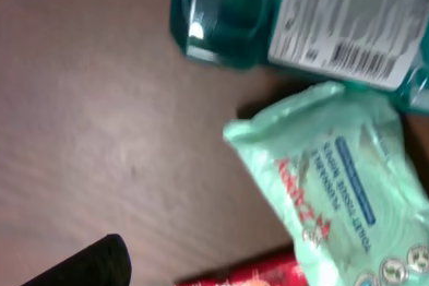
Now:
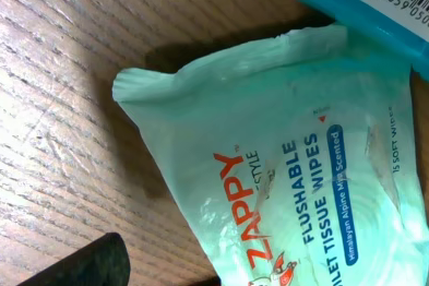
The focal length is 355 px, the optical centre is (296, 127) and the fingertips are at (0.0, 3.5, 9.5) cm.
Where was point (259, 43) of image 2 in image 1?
[292, 96]
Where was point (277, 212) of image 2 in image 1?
[313, 189]
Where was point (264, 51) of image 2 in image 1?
[296, 101]
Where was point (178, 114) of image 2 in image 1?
[255, 140]
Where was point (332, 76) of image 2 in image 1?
[334, 110]
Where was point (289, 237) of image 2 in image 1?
[324, 204]
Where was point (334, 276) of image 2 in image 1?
[360, 231]
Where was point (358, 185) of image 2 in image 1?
[362, 171]
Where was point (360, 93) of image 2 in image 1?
[352, 117]
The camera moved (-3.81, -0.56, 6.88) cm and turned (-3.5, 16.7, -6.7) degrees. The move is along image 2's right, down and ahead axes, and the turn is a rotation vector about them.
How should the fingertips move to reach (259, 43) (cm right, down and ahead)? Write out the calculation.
In image 1: (292, 96)
Lens distortion: small
With the camera's turn undone = (292, 96) rotated by (3.5, -16.7, 6.7) degrees = (190, 65)
Parallax in x = 190 - 259 = -69 px
Pixels from centre = 190 - 296 = -106 px
Depth = (focal length * move right - pixels from centre * move ahead) / parallax = (355 * (-3.81) - (-106) * 6.88) / (-69) = (-1352.55 - (-729.28)) / (-69) = -623.27 / (-69) = 9.0 cm
Right of the camera = (x - centre x) * depth / focal length = (259 - 296) * 9.0 / 355 = -0.9 cm
Down from the camera = (y - centre y) * depth / focal length = (43 - 127) * 9.0 / 355 = -2.1 cm
From the fingertips = (right, down, depth) - fingertips = (-0.9, -2.1, 9.0) - (0.0, 3.5, 9.5) = (-0.9, -5.6, -0.5) cm
Between the fingers? no
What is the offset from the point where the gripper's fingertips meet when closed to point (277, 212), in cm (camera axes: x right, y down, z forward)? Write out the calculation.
In image 1: (313, 189)
Lens distortion: small
With the camera's turn undone = (313, 189) rotated by (3.5, -16.7, 6.7) degrees = (202, 164)
Parallax in x = 202 - 277 = -75 px
Pixels from centre = 202 - 296 = -94 px
Depth = (focal length * move right - pixels from centre * move ahead) / parallax = (355 * (-3.81) - (-94) * 6.88) / (-75) = (-1352.55 - (-646.72)) / (-75) = -705.83 / (-75) = 9.4 cm
Right of the camera = (x - centre x) * depth / focal length = (277 - 296) * 9.4 / 355 = -0.5 cm
Down from the camera = (y - centre y) * depth / focal length = (212 - 127) * 9.4 / 355 = 2.3 cm
From the fingertips = (right, down, depth) - fingertips = (-0.5, 2.3, 9.4) - (0.0, 3.5, 9.5) = (-0.5, -1.2, -0.1) cm
Between the fingers? maybe
